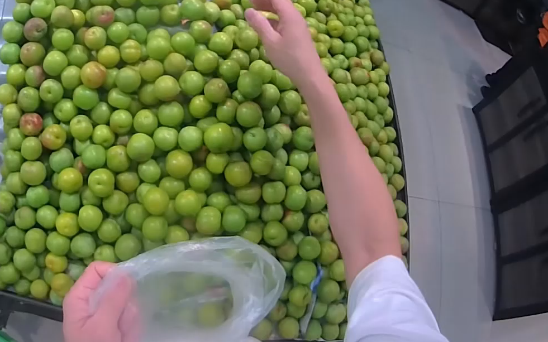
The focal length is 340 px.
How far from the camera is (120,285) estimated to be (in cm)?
27.5

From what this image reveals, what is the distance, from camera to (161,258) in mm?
288

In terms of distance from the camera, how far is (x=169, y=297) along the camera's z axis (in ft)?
1.599

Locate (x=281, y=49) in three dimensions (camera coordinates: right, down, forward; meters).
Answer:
(0.015, -0.145, 0.399)

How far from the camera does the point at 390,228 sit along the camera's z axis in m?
0.395

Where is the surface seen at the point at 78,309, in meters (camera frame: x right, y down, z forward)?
(-0.170, 0.131, 0.258)

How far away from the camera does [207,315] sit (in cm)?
45.2

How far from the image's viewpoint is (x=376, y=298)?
311 mm

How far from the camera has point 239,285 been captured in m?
0.380

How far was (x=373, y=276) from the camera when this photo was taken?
1.109 ft

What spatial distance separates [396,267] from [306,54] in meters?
0.262

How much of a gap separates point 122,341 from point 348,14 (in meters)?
0.870

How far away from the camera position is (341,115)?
40.1 cm

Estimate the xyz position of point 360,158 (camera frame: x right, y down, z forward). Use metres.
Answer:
(0.106, -0.014, 0.405)
